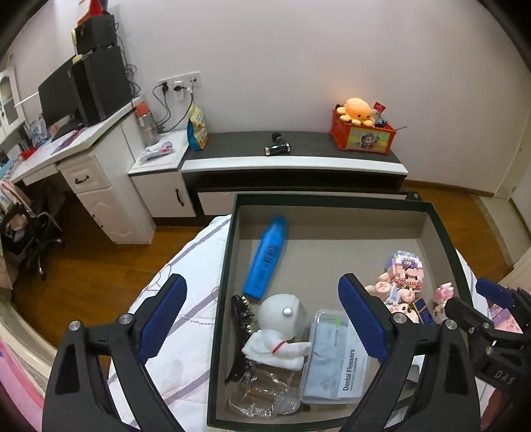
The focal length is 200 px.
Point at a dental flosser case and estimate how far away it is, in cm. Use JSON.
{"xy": [335, 362], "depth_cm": 13.2}
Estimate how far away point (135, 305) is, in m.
0.20
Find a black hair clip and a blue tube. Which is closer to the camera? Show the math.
Black hair clip: at (242, 329), depth ~ 17.7 cm
Blue tube: at (265, 258), depth ~ 22.0 cm
Comparison: 17.7 < 22.0
Closer to the camera: black hair clip
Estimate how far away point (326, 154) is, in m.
0.95
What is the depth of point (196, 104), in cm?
97.7
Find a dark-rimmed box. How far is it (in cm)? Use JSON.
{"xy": [229, 266], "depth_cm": 19.5}
